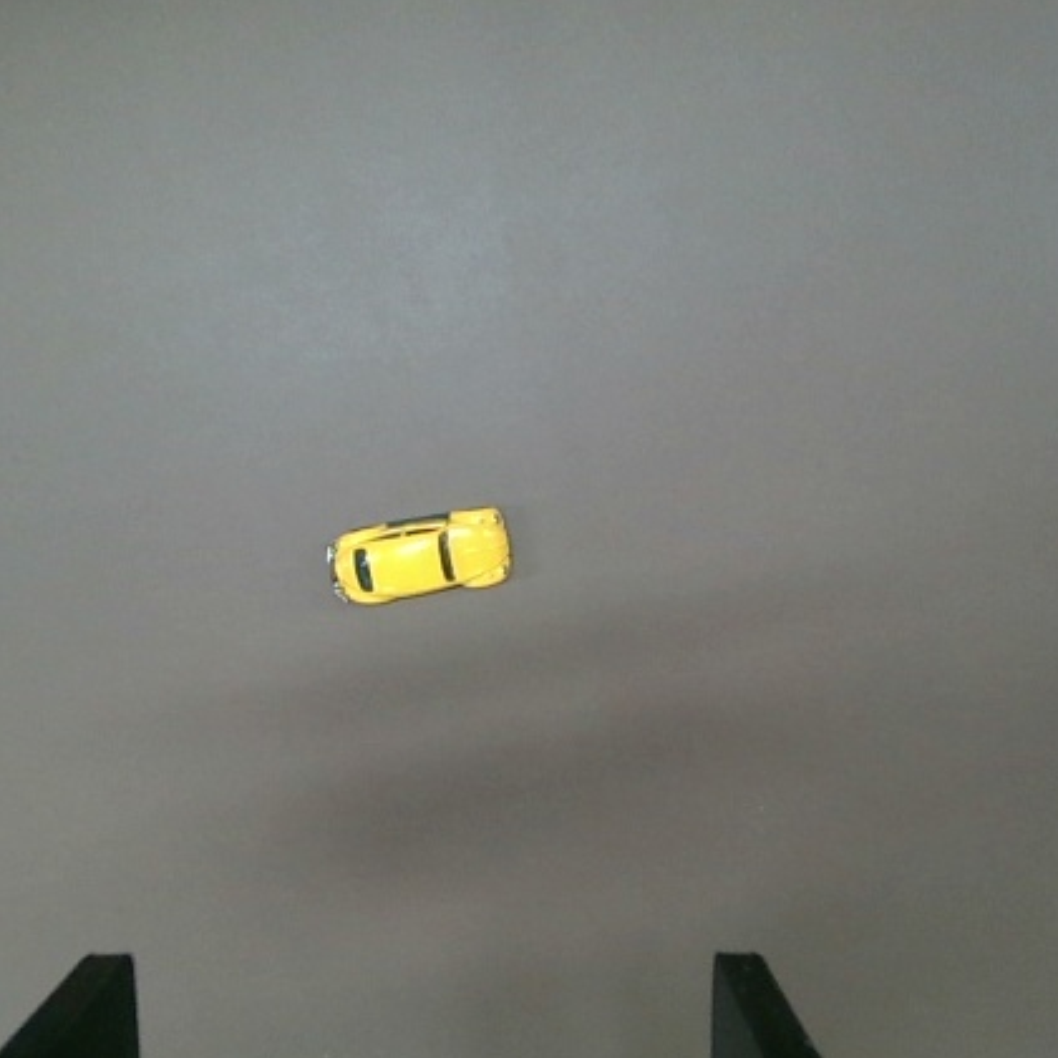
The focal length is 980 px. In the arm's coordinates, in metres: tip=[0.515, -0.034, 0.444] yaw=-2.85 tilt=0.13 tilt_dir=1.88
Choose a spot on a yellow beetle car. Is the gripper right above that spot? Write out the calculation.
Yellow beetle car: at (406, 557)
Where the gripper would land: (469, 548)
Offset right in the image ≈ -0.037 m
Offset up in the image ≈ -0.005 m
Image right, in the arm's axes = (cos(yaw), sin(yaw)) = (cos(-2.85), sin(-2.85)) = (-0.958, -0.287)
Image up, in the arm's axes = (-sin(yaw), cos(yaw)) = (0.287, -0.958)
Move = offset right × image right + offset up × image up = -0.037 × (-0.958, -0.287) + (-0.005) × (0.287, -0.958) = (0.034, 0.015) m
Goal = tip + move = (0.515, -0.034) + (0.034, 0.015) = (0.549, -0.019) m
Distance to move = √(0.034² + 0.015²) = 0.037 m
Lined up (within 0.02 m)? 0.037 ≥ 0.02, so no
